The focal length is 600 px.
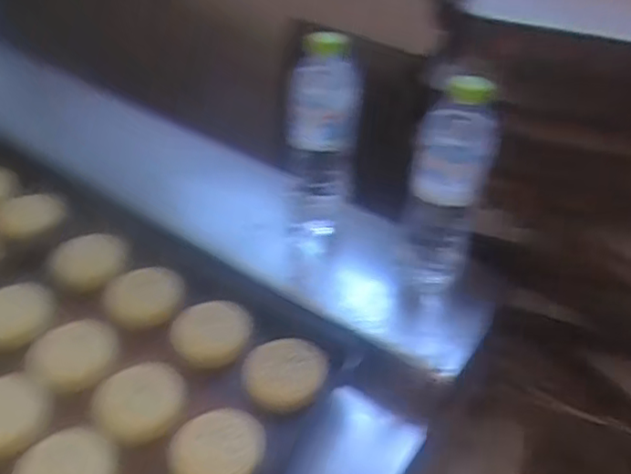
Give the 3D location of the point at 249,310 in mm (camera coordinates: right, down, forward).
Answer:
(-69, 76, 628)

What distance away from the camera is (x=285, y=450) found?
53.9 centimetres

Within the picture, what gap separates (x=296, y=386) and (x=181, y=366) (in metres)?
0.116

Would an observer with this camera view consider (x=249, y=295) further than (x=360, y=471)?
Yes

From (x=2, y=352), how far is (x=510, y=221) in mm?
615

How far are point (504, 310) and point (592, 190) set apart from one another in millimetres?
187

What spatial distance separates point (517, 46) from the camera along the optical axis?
1.810ft

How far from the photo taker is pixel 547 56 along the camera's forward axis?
55.9 centimetres

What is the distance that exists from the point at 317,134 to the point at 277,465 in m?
0.320

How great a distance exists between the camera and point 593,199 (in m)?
0.734

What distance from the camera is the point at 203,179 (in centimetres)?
80.6

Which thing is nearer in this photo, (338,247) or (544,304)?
(338,247)

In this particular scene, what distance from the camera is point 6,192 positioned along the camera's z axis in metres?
0.744

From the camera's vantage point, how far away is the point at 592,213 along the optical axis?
749 mm

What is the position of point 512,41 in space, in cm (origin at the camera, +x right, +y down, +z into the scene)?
(17.6, -17.6, 54.1)

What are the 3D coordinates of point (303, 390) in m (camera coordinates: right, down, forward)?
(-0.011, 0.143, 0.561)

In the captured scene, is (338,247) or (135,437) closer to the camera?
(135,437)

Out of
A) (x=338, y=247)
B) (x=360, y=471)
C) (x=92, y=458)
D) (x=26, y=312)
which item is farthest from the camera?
(x=338, y=247)

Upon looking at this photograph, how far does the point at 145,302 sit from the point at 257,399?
0.563ft

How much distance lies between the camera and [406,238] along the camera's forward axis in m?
0.721

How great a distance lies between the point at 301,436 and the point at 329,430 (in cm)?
2.9

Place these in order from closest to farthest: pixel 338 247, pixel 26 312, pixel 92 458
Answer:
pixel 92 458 → pixel 26 312 → pixel 338 247

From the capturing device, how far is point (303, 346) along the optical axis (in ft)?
1.941
